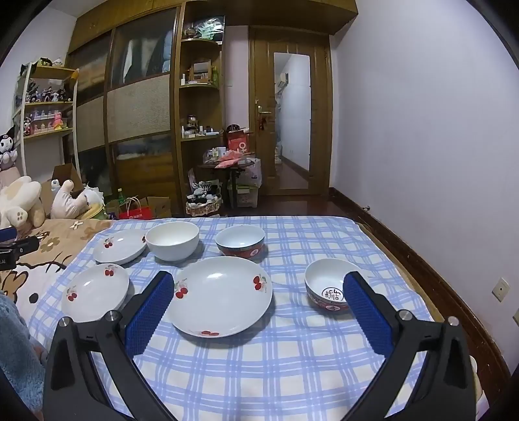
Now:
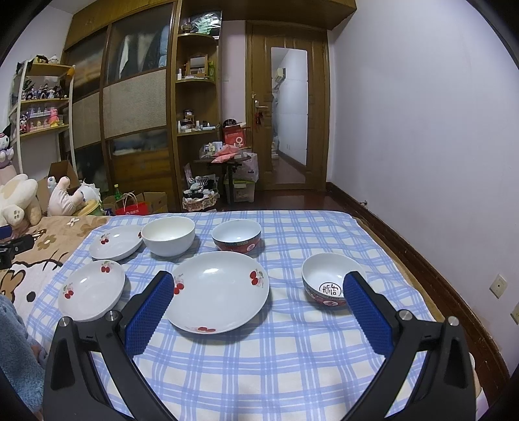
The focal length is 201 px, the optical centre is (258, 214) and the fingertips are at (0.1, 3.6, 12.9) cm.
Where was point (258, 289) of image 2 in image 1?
[262, 293]
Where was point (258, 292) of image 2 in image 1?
[261, 297]
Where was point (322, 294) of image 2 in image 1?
[325, 299]
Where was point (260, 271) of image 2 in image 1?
[263, 276]
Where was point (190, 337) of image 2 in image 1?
[193, 340]
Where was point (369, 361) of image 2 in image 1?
[371, 365]
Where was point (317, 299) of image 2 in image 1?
[320, 304]
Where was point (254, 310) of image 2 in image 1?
[257, 315]
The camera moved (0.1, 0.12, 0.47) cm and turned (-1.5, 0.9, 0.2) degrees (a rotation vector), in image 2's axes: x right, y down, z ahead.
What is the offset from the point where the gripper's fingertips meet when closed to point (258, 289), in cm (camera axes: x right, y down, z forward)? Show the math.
Same point in image 1: (262, 293)
Lens distortion: small
Corrected for the turn = (262, 293) rotated by (1.5, -0.9, -0.2) degrees = (259, 287)
Parallax in y = 287 − 289 = -2 px, too small to triangulate
Depth by eye ≈ 32.1 cm
Right of the camera ≈ 0.0 cm
Down from the camera ≈ 12.5 cm
Offset = (right, down, depth) − fingertips = (0.0, 12.5, 32.1) − (0.1, 3.6, 12.9) = (-0.1, 8.9, 19.2) cm
Between the fingers? no
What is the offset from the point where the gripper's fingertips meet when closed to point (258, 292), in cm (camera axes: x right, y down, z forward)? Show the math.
Same point in image 1: (261, 297)
Lens distortion: small
Corrected for the turn = (261, 297) rotated by (1.5, -0.9, -0.2) degrees = (258, 291)
Parallax in y = 291 − 292 = -1 px, too small to triangulate
Depth by eye ≈ 31.7 cm
Right of the camera ≈ -0.1 cm
Down from the camera ≈ 12.9 cm
Offset = (right, down, depth) − fingertips = (-0.1, 12.9, 31.7) − (0.1, 3.6, 12.9) = (-0.2, 9.3, 18.8) cm
Between the fingers? no
